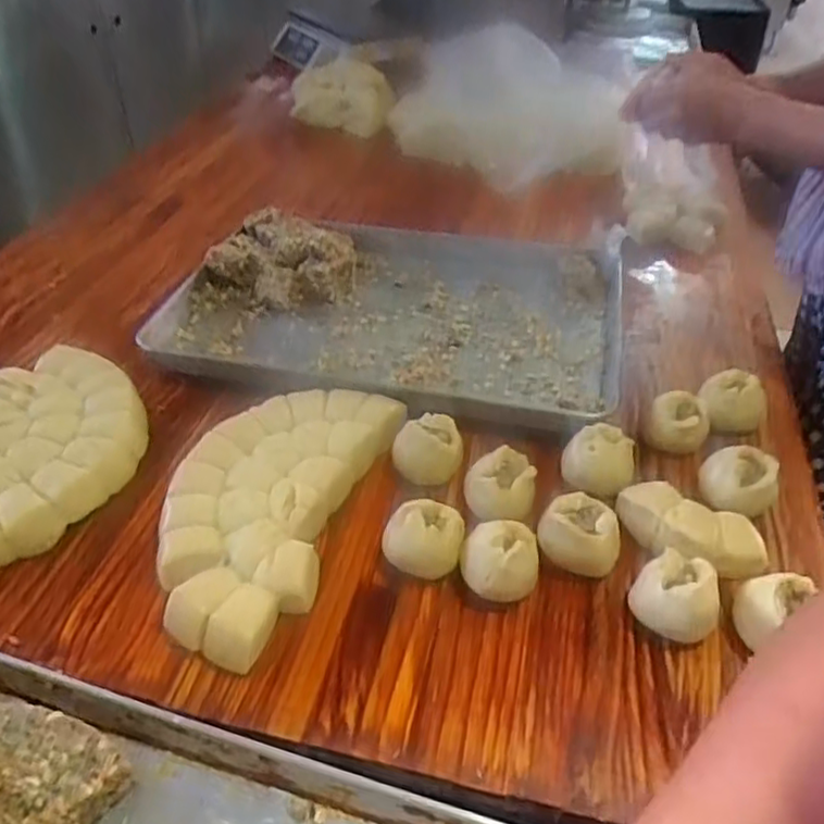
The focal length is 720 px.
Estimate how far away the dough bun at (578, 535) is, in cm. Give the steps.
Endpoints: (578, 491), (578, 575)
True size ≈ 8.2 cm
Size in pixels = 575 − 491 = 84 px
Distance from the camera = focal length × true size / size in pixels = 720 × 8.2 / 84 = 70.3 cm
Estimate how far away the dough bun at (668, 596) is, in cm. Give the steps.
Endpoints: (673, 548), (673, 642)
True size ≈ 8.6 cm
Size in pixels = 642 − 548 = 94 px
Distance from the camera = focal length × true size / size in pixels = 720 × 8.6 / 94 = 65.9 cm
